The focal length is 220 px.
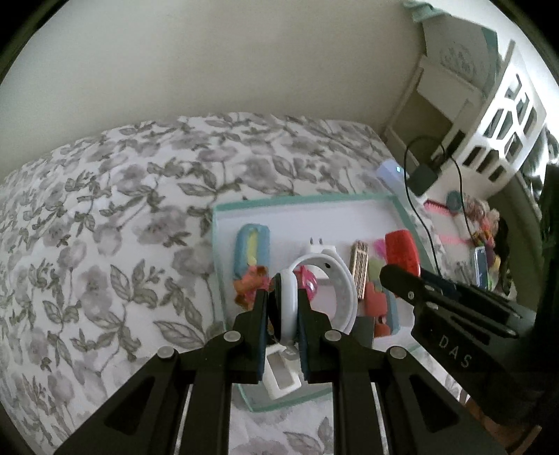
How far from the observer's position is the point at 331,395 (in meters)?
0.186

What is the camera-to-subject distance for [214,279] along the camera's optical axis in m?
0.233

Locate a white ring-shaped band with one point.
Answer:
(341,280)

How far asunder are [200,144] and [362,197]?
0.951 ft

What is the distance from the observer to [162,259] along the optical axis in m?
0.232

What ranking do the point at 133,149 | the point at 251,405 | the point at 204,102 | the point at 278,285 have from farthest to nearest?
the point at 204,102 > the point at 133,149 > the point at 251,405 > the point at 278,285

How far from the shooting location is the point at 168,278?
0.730 ft

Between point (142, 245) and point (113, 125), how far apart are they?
15.50 inches

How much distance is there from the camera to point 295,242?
27.0 centimetres

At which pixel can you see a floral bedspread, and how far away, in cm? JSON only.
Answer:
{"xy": [105, 228], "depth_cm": 23.3}

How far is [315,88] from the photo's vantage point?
1.391 feet

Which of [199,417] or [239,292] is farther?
[239,292]

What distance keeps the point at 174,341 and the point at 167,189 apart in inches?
8.26

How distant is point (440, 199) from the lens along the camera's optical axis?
0.401m

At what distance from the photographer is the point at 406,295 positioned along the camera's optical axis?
0.116 metres

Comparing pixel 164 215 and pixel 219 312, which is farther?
pixel 164 215

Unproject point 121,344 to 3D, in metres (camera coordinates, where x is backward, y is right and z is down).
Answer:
(-0.171, -0.175, 0.116)

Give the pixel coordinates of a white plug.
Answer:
(320, 249)

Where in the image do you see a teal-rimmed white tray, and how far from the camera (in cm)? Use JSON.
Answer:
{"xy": [300, 201], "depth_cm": 28.1}

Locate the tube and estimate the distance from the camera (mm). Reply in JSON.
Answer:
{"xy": [402, 250], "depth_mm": 140}

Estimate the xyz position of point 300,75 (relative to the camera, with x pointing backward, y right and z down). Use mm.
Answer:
(-390, 51, -384)

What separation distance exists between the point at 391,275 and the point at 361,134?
44.7 cm
